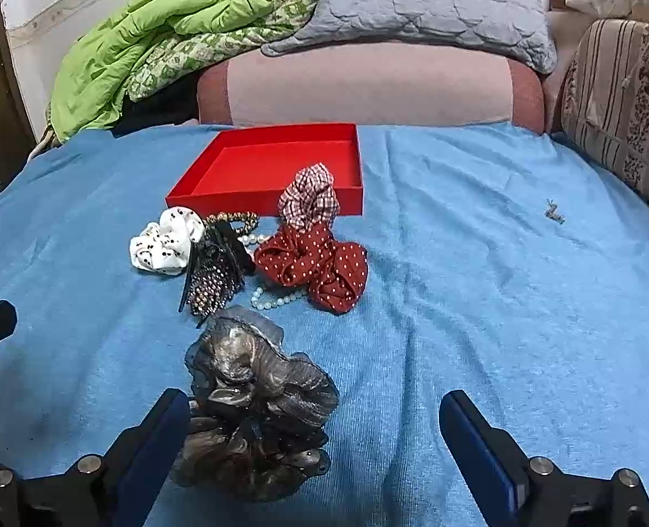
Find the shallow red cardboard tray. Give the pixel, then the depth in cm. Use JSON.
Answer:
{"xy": [259, 168], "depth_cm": 48.3}

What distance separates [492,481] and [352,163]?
46.0 cm

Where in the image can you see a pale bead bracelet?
(273, 301)

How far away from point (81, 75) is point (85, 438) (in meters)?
0.923

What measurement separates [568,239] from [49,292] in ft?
1.926

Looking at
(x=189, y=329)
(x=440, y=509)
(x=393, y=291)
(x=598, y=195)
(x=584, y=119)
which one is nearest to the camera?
(x=440, y=509)

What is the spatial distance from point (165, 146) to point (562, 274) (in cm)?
69.3

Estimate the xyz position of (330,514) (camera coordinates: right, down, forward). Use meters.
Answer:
(0.004, 0.134, 0.149)

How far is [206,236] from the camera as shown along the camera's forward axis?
29.1cm

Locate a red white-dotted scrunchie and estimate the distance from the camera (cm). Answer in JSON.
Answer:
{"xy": [315, 264], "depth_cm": 26.1}

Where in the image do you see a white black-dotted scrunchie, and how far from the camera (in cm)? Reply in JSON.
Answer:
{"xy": [167, 244], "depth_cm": 28.9}

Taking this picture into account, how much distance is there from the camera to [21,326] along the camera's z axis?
25.3 cm

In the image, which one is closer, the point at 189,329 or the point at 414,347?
the point at 414,347

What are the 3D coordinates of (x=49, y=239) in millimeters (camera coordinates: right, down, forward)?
(-392, -45, 377)

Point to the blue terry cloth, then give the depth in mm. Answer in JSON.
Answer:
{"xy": [433, 314], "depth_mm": 251}

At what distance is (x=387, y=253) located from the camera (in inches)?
12.47

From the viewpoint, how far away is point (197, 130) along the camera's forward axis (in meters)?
0.679

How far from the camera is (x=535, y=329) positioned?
23.1 cm

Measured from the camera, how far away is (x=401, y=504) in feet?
0.491

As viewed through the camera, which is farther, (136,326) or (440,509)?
(136,326)

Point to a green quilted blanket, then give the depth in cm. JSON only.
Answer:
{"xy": [163, 39], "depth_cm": 67.3}

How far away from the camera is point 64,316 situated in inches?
10.45

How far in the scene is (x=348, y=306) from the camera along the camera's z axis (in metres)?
0.259
